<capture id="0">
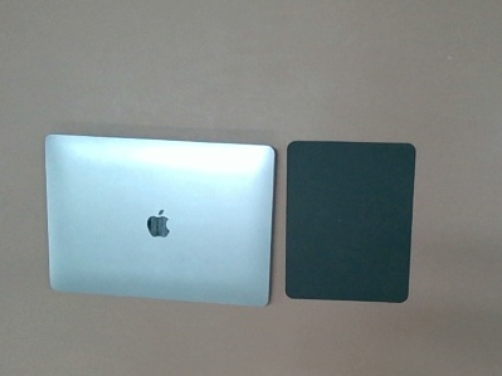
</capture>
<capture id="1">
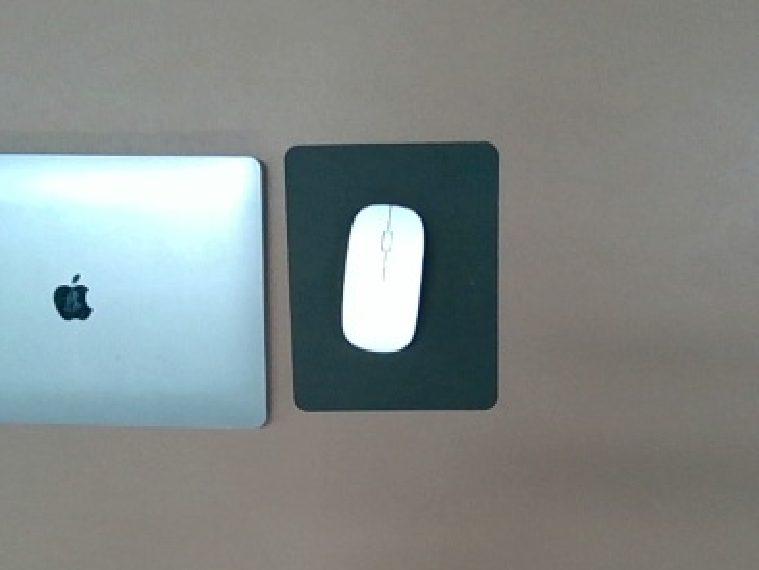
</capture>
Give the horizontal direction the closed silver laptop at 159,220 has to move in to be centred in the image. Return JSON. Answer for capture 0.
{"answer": "right"}
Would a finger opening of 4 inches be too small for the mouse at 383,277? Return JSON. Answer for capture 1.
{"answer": false}
